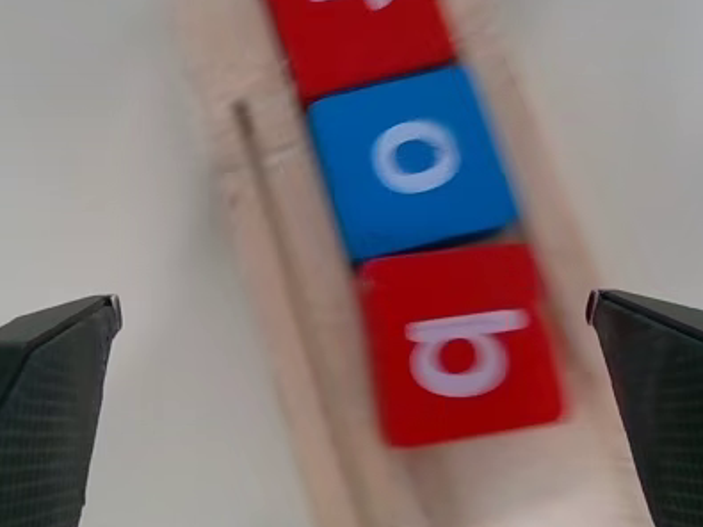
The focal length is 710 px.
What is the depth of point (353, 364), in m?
0.117
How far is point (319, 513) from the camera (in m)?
0.116
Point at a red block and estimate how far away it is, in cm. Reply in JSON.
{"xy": [463, 356], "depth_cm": 10.7}
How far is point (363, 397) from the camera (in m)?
0.116
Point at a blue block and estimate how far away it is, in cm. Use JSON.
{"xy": [408, 152], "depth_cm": 12.0}
